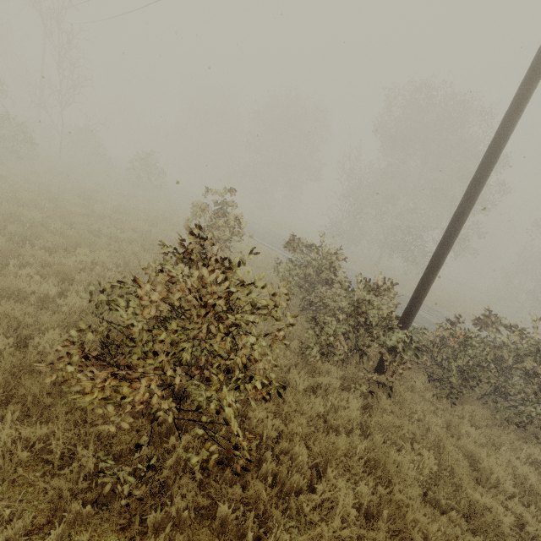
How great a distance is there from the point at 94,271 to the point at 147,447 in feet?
18.0

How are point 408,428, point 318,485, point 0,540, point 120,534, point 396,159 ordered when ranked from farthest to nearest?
point 396,159 > point 408,428 > point 318,485 > point 120,534 > point 0,540

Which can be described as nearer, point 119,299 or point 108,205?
point 119,299

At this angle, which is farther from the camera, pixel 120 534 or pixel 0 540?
pixel 120 534

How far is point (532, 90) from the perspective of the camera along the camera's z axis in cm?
454

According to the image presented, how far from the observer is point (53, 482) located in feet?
8.62

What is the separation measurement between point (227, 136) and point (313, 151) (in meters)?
14.7

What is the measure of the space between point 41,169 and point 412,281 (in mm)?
29932

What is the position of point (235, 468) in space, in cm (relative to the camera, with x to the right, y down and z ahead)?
(-45, 254, 346)

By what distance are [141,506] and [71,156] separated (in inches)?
1206

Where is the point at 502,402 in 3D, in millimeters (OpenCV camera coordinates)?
(6300, 3592, 7344)

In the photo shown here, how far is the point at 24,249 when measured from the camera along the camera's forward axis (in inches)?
276

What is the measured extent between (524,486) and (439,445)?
6.52ft

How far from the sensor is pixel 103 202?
14.3 meters

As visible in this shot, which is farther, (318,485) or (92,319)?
(92,319)

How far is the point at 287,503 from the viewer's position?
3.65 meters

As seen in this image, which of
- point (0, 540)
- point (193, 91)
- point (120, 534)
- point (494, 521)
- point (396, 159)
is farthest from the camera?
point (193, 91)

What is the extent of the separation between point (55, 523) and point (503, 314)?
110ft

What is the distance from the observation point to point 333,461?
13.1ft

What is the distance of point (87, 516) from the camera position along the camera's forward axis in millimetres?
2760

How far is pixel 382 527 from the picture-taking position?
11.8 ft

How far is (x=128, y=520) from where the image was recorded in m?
2.85
